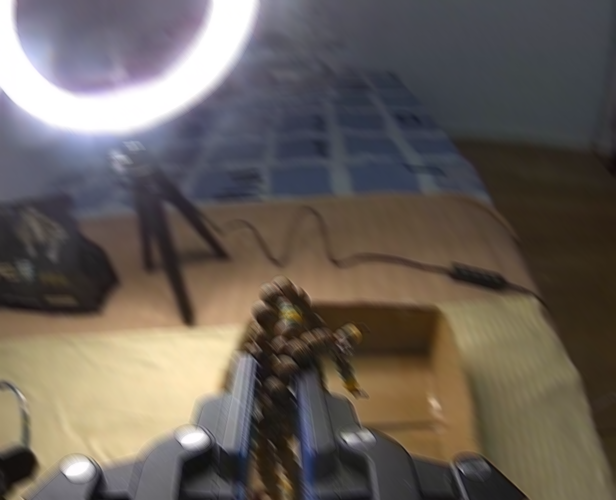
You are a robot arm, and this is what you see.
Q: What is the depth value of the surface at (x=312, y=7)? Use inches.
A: 36.3 inches
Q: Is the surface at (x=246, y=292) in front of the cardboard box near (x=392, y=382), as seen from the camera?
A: No
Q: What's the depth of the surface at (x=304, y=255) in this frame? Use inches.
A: 18.9 inches
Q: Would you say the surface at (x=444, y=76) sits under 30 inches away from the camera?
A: No
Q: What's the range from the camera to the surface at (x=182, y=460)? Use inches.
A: 2.6 inches
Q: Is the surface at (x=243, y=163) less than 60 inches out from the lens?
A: Yes
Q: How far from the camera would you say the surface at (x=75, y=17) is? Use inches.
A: 9.4 inches
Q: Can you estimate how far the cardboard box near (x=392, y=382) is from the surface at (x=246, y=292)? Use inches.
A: 8.0 inches
